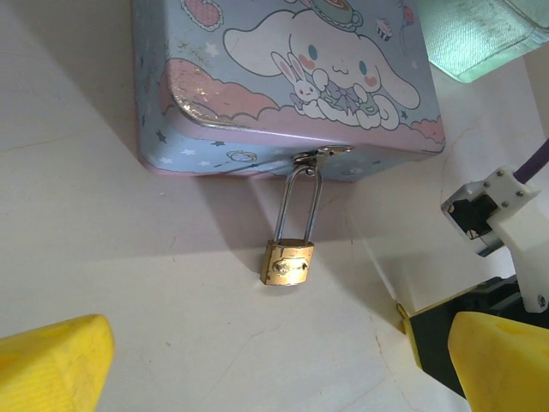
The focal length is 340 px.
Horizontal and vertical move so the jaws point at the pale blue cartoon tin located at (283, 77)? Right 0.2 centimetres and up 5.8 centimetres
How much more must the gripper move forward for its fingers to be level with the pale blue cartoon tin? Around 9.3 centimetres
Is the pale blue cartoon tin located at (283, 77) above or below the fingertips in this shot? Above
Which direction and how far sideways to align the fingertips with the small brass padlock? Right 0.5 centimetres
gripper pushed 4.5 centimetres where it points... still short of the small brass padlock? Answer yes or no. Yes
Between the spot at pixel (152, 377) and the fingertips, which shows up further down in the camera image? The spot at pixel (152, 377)
